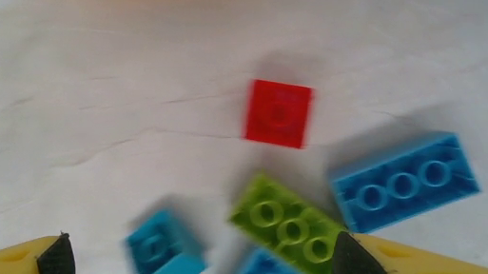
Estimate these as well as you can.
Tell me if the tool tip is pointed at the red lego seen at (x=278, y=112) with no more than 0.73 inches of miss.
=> Nope
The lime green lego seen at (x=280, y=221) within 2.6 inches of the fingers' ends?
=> Nope
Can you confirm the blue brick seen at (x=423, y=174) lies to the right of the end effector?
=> Yep
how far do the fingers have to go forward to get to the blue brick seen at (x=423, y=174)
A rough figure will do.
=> About 3 inches, forward only.
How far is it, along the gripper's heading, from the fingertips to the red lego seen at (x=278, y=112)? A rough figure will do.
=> The red lego seen at (x=278, y=112) is 4 inches ahead.
